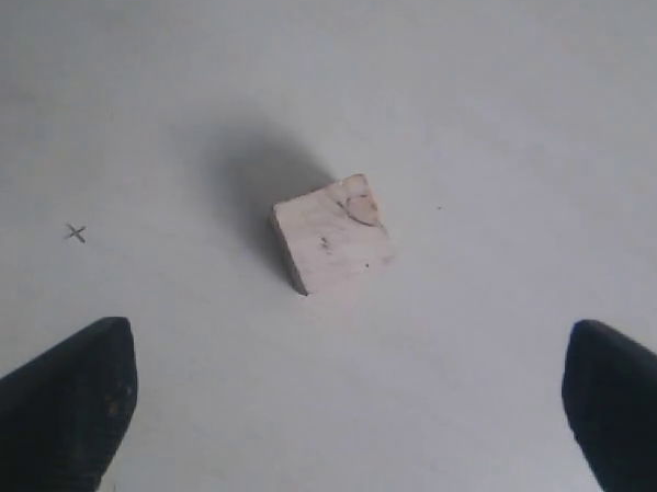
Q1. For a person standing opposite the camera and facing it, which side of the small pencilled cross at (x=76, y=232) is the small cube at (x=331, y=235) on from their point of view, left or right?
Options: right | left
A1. left

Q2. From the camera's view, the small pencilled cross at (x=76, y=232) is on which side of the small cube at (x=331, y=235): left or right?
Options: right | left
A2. left

